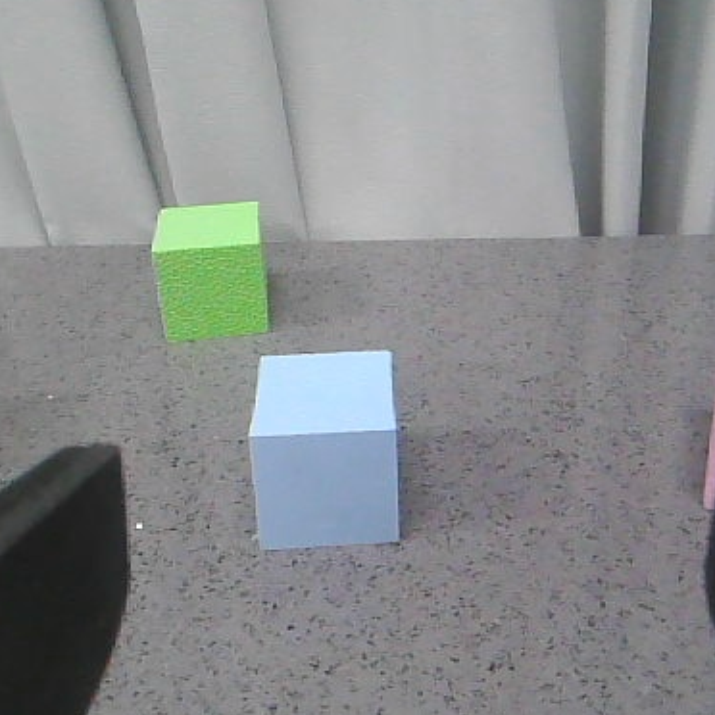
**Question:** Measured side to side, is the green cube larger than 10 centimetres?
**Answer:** no

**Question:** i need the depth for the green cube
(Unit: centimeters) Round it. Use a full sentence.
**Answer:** Relative to the camera, the green cube sits at a depth of 53 centimetres.

